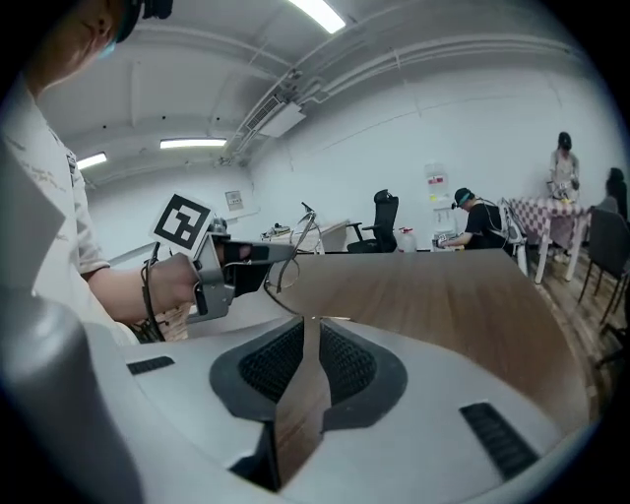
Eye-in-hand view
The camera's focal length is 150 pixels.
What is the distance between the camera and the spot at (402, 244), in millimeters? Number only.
1877

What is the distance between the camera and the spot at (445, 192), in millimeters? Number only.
1440

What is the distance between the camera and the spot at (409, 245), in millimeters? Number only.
1809

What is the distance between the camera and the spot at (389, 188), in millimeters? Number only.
2039

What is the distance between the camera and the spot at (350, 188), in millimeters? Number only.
2437

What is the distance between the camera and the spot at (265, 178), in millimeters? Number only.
3752

